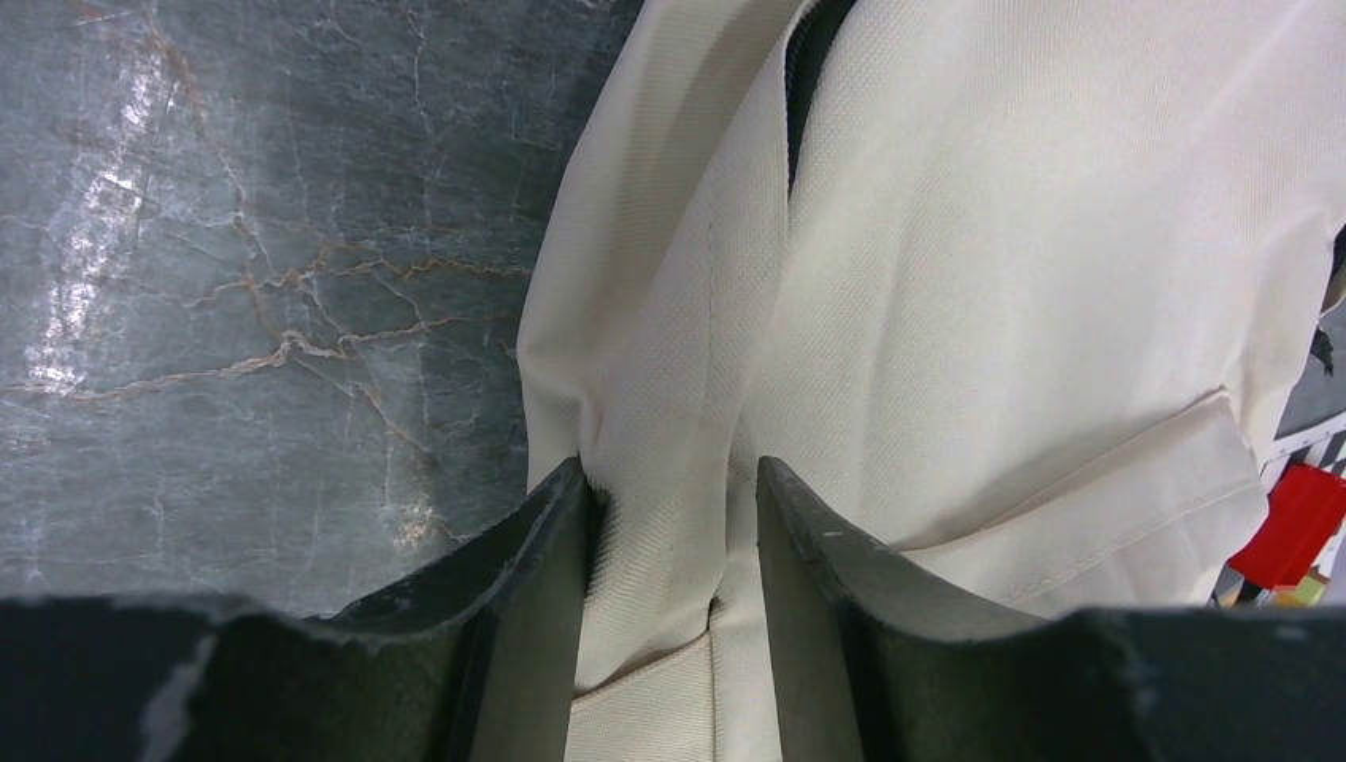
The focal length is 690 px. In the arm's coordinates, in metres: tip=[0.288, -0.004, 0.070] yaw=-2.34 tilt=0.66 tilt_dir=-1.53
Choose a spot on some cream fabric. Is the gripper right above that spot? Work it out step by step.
Cream fabric: at (992, 324)
Where the gripper would land: (674, 468)
Offset right in the picture ≈ 0.095 m
Offset up in the picture ≈ 0.017 m
Picture right, in the arm's axes = (cos(yaw), sin(yaw)) = (cos(-2.34), sin(-2.34)) = (-0.696, -0.718)
Picture up, in the arm's axes = (-sin(yaw), cos(yaw)) = (0.718, -0.696)
Move = offset right · picture right + offset up · picture up = 0.095 · (-0.696, -0.718) + 0.017 · (0.718, -0.696) = (-0.054, -0.080) m
Goal = tip + move = (0.288, -0.004) + (-0.054, -0.080) = (0.234, -0.084) m
Distance to move = √((-0.054)² + (-0.080)²) = 0.097 m
Lined up (within 0.02 m)? 0.097 ≥ 0.02, so no
